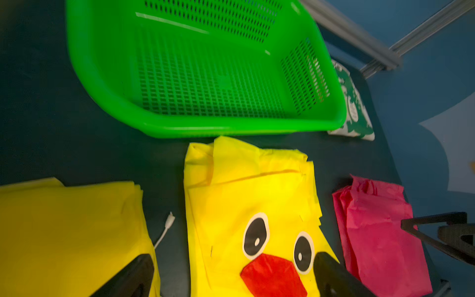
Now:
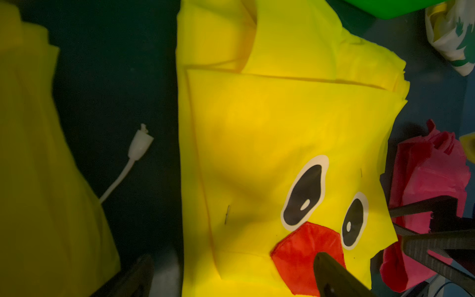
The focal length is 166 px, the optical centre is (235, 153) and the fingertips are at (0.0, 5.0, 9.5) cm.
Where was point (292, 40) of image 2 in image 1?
[233, 164]
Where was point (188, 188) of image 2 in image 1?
[191, 239]
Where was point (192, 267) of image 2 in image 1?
[195, 282]
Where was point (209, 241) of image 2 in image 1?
[203, 267]
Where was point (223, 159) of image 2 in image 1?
[207, 221]
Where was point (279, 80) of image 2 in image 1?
[230, 181]
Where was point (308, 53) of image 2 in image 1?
[242, 167]
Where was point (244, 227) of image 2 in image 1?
[221, 257]
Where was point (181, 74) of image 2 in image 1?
[185, 191]
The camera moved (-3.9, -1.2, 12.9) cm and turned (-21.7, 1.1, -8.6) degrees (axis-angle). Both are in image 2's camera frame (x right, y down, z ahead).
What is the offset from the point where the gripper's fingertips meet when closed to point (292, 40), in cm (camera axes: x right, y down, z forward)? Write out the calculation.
Match in image 1: (233, 164)
Lens distortion: small
Corrected for the turn = (233, 164) rotated by (21.7, -1.1, 8.6) degrees = (233, 99)
Parallax in x = 233 - 292 = -59 px
Pixels from centre = 233 - 235 = -2 px
Depth = (focal length * move right - pixels from centre * move ahead) / parallax = (166 * (-3.9) - (-2) * 12.9) / (-59) = (-647.4 - (-25.8)) / (-59) = -621.6 / (-59) = 10.5 cm
Right of the camera ≈ 3.6 cm
Down from the camera ≈ -6.7 cm
Offset = (right, down, depth) - fingertips = (3.6, -6.7, 10.5) - (0.0, 5.0, 9.5) = (3.6, -11.7, 1.0) cm
Between the fingers? no
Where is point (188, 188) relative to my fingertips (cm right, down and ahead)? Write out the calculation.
Match in image 1: (191, 239)
Lens distortion: small, but non-square pixels can throw off triangulation
Estimated depth ≈ 9.6 cm
Right of the camera = (x - centre x) * depth / focal length = (188 - 235) * 9.6 / 166 = -2.7 cm
Down from the camera = (y - centre y) * depth / focal length = (188 - 153) * 9.6 / 166 = 2.0 cm
Offset = (right, down, depth) - fingertips = (-2.7, 2.0, 9.6) - (0.0, 5.0, 9.5) = (-2.7, -3.0, 0.1) cm
Between the fingers? no
